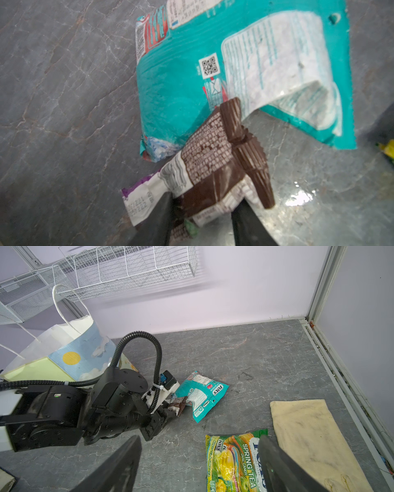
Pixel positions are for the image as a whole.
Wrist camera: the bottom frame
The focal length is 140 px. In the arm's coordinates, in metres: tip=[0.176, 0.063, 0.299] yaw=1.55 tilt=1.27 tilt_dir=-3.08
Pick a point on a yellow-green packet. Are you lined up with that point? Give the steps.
Yellow-green packet: pixel (236, 463)
Spot straight below the gripper: (230, 490)
Offset right in the picture ≈ 0.022 m
Offset up in the picture ≈ 0.036 m
Picture right, in the arm's axes = (cos(yaw), sin(yaw)) = (cos(1.55), sin(1.55)) = (0.021, 1.000)
Picture up, in the arm's axes = (-sin(yaw), cos(yaw)) = (-1.000, 0.021)
Move = offset right × picture right + offset up × picture up = 0.022 × (0.021, 1.000) + 0.036 × (-1.000, 0.021) = (-0.036, 0.023) m
Target = tip + move = (0.176, 0.063) + (-0.036, 0.023) = (0.140, 0.086) m
Length of the move = √((-0.036)² + 0.023²) = 0.043 m
Lined up (within 0.02 m)? 0.043 ≥ 0.02, so no
